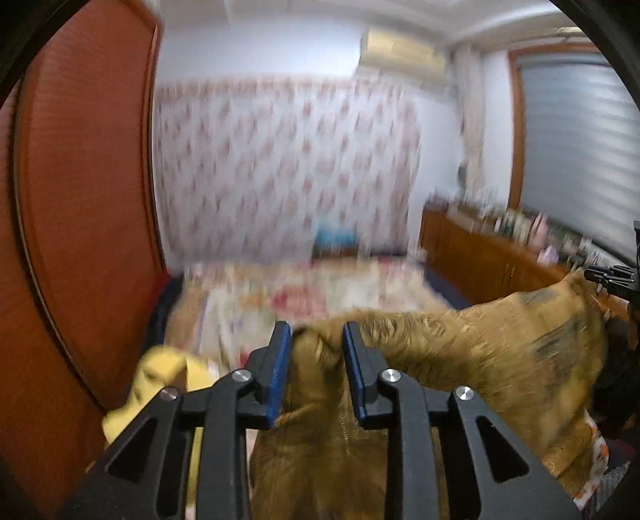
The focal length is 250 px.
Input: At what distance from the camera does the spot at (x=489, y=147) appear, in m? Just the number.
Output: 1.616
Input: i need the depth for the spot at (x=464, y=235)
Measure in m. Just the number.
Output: 1.700
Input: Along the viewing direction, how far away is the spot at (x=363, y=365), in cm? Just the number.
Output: 8.1
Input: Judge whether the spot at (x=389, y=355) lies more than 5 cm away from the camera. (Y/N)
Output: Y.
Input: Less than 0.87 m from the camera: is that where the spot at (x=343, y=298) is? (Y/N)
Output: N.
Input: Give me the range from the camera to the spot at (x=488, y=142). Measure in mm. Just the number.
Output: 1612
